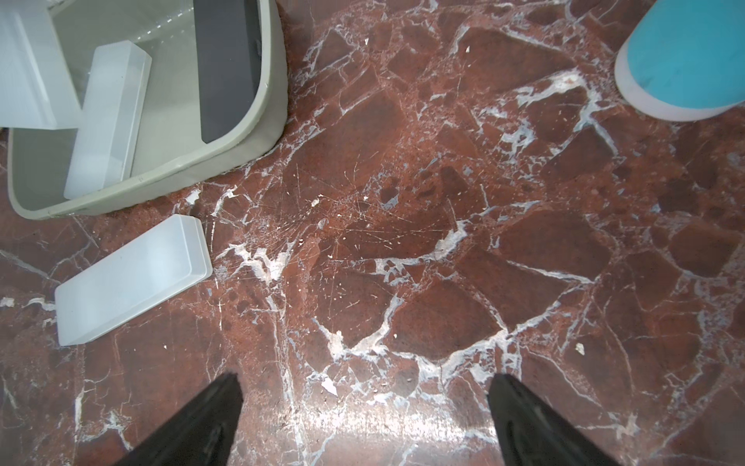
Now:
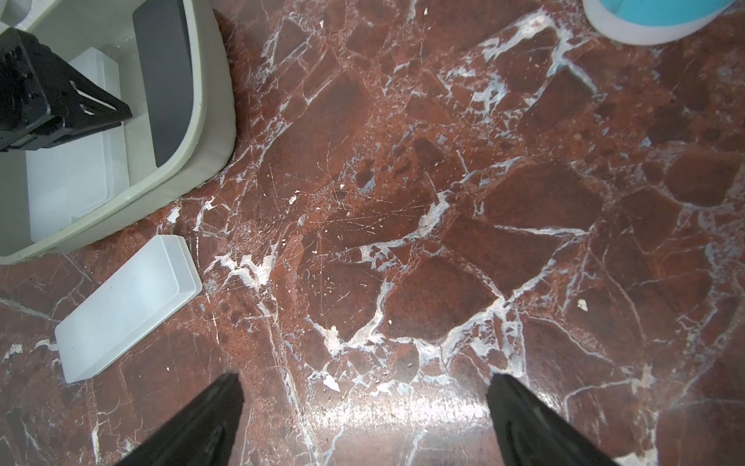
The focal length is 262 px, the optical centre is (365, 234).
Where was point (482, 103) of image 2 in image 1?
[510, 144]
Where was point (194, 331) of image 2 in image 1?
[198, 313]
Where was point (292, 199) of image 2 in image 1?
[315, 202]
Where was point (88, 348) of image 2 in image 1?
[87, 315]
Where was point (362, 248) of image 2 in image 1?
[377, 261]
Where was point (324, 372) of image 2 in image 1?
[323, 374]
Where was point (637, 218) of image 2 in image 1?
[640, 276]
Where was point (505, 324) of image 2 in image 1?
[506, 355]
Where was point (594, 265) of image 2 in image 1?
[595, 313]
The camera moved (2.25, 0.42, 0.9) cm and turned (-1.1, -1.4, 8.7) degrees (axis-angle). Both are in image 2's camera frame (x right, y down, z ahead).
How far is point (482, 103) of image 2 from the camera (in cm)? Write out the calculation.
In image 1: (510, 144)
Lens distortion: small, but non-square pixels can throw off triangulation
Depth ≈ 20.9 cm
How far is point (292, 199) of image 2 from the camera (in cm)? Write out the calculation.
In image 1: (315, 202)
Lens distortion: small
Corrected for the turn = (315, 202) rotated by (1.1, 1.4, -8.7) degrees = (317, 204)
Parallax in x = 317 − 292 = 25 px
Pixels from centre = 317 − 365 = -48 px
Depth = (focal length × move right − pixels from centre × move ahead) / parallax = (262 × 2.25 − (-48) × 0.9) / 25 = (589.5 − (-43.2)) / 25 = 632.7 / 25 = 25.3 cm
